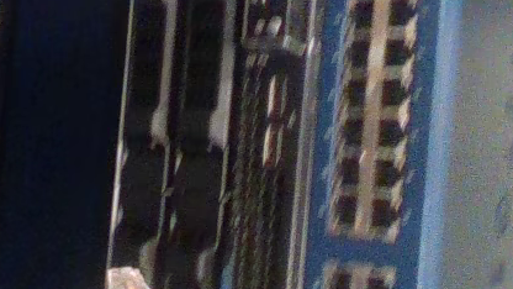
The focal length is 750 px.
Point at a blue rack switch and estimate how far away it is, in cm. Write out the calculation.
Pixel: (380, 200)
Endpoints: (311, 178), (444, 191)
Size in pixels = √((444 - 311)² + (191 - 178)²) = 134 px
Real size ≈ 4.6 cm
Depth = focal length · real size / size in pixels = 750 · 4.6 / 134 = 25.7 cm
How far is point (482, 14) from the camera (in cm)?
29.9
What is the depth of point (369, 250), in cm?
27.0
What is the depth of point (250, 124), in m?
0.289
